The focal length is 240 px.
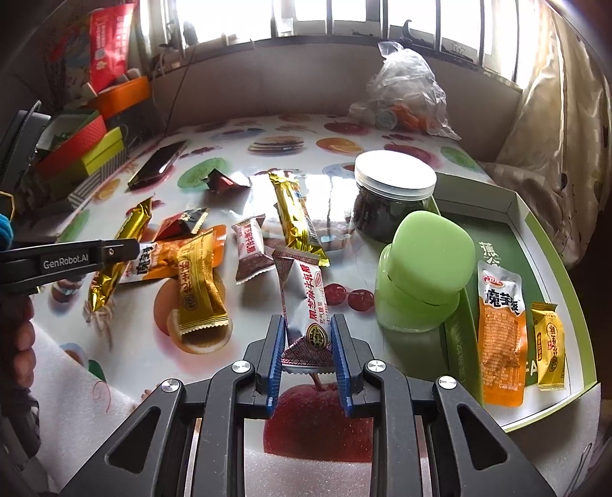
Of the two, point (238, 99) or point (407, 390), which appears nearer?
point (407, 390)

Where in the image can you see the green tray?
(508, 244)

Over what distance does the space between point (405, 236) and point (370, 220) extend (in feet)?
0.269

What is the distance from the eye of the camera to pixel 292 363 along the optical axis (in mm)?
100

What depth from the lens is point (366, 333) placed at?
14.5 centimetres

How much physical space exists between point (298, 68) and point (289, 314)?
0.599 metres

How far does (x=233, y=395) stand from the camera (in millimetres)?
63

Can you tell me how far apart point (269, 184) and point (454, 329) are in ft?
0.795

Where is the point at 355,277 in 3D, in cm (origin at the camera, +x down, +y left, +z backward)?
(1.3, -3.8, -17.5)

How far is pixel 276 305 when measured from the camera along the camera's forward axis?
0.162 meters

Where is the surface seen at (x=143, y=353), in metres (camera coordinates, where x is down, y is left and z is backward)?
(0.069, 0.121, -0.136)

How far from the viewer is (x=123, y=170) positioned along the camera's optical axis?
14.79 inches

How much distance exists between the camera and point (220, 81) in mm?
466

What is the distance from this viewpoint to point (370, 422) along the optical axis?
0.107 meters

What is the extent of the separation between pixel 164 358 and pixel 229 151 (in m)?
0.335

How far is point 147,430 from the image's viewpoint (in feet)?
0.149

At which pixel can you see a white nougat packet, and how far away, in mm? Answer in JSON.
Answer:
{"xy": [304, 306], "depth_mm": 115}

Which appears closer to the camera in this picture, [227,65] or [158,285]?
[158,285]
